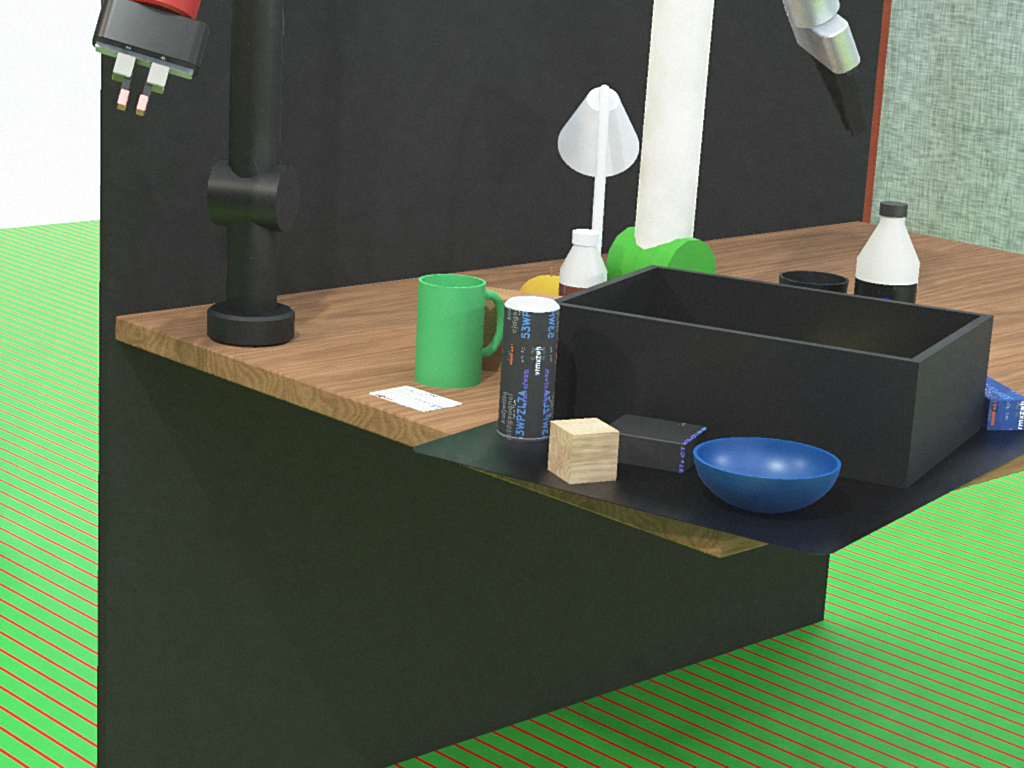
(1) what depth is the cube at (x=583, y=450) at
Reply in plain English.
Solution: The depth is 6.1 ft.
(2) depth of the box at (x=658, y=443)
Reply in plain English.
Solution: It's about 6.3 ft away.
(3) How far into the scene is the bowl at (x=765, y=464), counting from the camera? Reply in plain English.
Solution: Close to 6.2 ft.
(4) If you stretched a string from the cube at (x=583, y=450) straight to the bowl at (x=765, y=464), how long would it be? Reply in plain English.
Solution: 0.6 ft or so.
